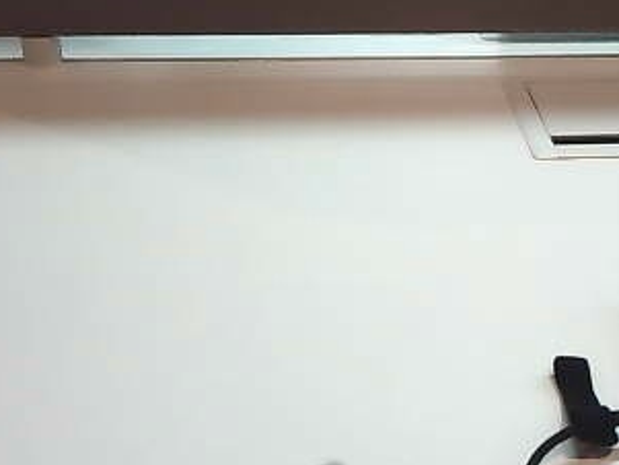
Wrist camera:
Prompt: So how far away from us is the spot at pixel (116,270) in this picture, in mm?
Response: I'd say 435 millimeters.

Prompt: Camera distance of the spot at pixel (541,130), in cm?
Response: Roughly 53.9 centimeters from the viewpoint.

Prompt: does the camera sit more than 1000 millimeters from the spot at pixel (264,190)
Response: no

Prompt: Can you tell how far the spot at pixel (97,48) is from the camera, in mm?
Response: I'd estimate 658 millimeters.

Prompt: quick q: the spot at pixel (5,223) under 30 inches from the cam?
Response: yes

